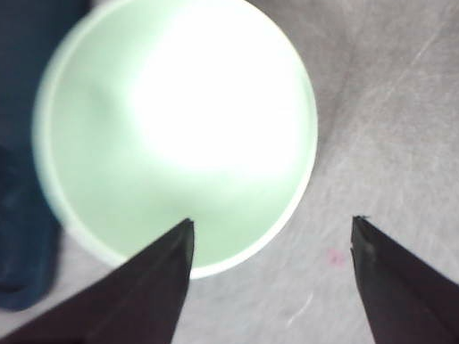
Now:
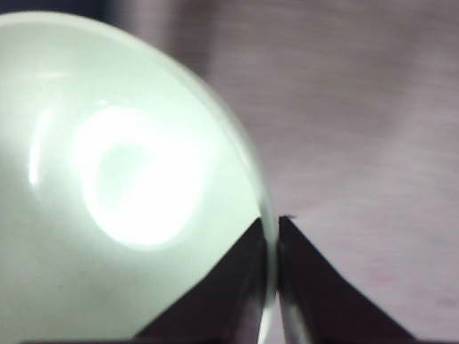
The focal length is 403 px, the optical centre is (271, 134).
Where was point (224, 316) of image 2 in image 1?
on the gripper
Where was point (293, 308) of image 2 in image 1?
on the gripper
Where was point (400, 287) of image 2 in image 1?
[344, 263]
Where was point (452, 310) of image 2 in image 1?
hidden
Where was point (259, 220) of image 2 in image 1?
on the gripper
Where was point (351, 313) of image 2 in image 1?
on the gripper
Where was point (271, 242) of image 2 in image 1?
on the gripper
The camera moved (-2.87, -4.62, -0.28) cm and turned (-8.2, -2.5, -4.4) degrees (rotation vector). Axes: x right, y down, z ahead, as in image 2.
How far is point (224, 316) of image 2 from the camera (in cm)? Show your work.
Same point in image 1: it moves with the camera, so can't triangulate
Estimated depth: about 7.3 cm
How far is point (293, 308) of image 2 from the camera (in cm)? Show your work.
Same point in image 1: it moves with the camera, so can't triangulate
Estimated depth: about 8.8 cm
